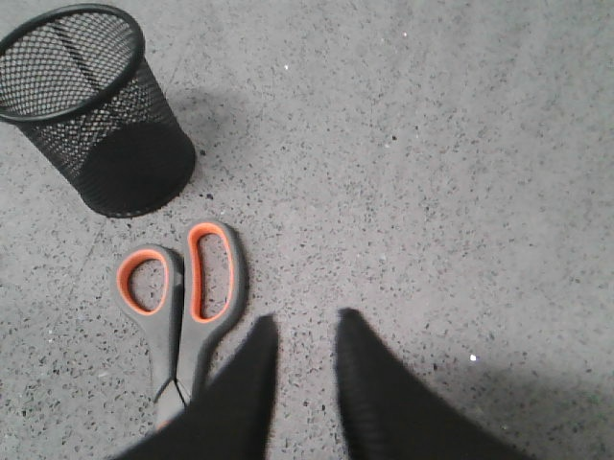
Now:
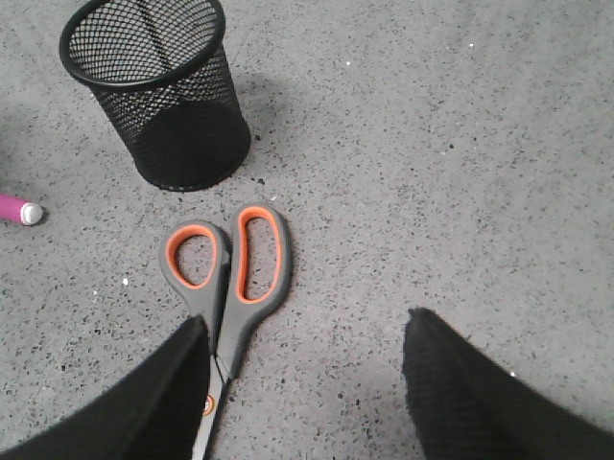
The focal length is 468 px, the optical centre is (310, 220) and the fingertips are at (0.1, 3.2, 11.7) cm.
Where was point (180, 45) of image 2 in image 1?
[110, 69]
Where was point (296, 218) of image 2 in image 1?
[248, 229]
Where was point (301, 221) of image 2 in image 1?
[253, 232]
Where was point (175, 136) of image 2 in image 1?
[113, 162]
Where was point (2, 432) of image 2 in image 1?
out of view
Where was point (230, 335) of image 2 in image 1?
[188, 358]
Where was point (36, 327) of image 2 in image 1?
out of view
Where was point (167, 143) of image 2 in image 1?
[106, 170]
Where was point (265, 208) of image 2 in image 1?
[214, 223]
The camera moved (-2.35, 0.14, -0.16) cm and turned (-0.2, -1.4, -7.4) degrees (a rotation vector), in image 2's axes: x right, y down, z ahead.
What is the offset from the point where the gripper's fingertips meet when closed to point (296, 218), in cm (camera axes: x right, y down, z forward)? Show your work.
Same point in image 1: (248, 229)
Lens distortion: small
Without the rotation = (248, 229) rotated by (0.2, 1.4, 7.4) degrees = (259, 220)
Disparity in x = 259 - 296 = -37 px
Pixels from centre = 259 - 310 = -51 px
Depth = (focal length * move right - pixels from centre * move ahead) / disparity = (468 * (-2.35) - (-51) * (-0.16)) / (-37) = (-1099.8 - 8.16) / (-37) = -1107.96 / (-37) = 29.9 cm
Right of the camera = (x - centre x) * depth / focal length = (296 - 310) * 29.9 / 468 = -0.9 cm
Down from the camera = (y - centre y) * depth / focal length = (218 - 220) * 29.9 / 468 = -0.1 cm
Offset = (right, down, depth) - fingertips = (-0.9, -0.1, 29.9) - (0.1, 3.2, 11.7) = (-1.0, -3.3, 18.2) cm
Would closing now pinch that exact spot? no
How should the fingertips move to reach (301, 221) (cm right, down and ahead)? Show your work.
Same point in image 1: (253, 232)
Lens distortion: small
Without the rotation = (253, 232) rotated by (0.2, 1.4, 7.4) degrees = (264, 224)
Disparity in x = 264 - 301 = -37 px
Pixels from centre = 264 - 310 = -46 px
Depth = (focal length * move right - pixels from centre * move ahead) / disparity = (468 * (-2.35) - (-46) * (-0.16)) / (-37) = (-1099.8 - 7.36) / (-37) = -1107.16 / (-37) = 29.9 cm
Right of the camera = (x - centre x) * depth / focal length = (301 - 310) * 29.9 / 468 = -0.6 cm
Down from the camera = (y - centre y) * depth / focal length = (221 - 220) * 29.9 / 468 = 0.1 cm
Offset = (right, down, depth) - fingertips = (-0.6, 0.1, 29.9) - (0.1, 3.2, 11.7) = (-0.7, -3.1, 18.2) cm
Would closing now pinch that exact spot? no
